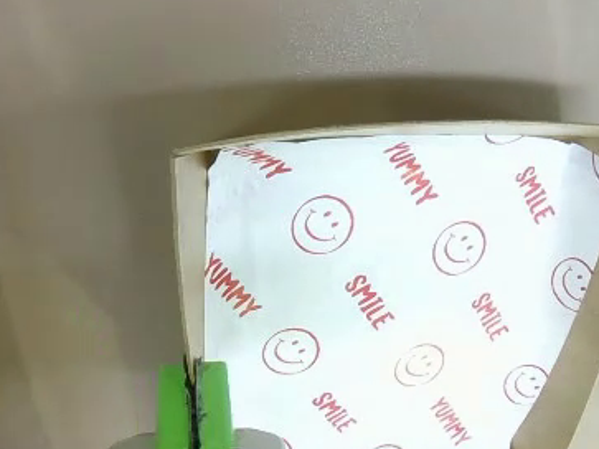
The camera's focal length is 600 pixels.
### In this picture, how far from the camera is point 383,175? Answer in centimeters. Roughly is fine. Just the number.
16

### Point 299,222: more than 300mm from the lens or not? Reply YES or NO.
NO.

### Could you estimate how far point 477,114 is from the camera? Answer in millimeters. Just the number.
168

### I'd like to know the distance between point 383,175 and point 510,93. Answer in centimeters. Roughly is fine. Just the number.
5

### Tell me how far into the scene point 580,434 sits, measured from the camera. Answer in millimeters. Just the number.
245

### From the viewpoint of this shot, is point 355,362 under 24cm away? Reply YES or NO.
YES.

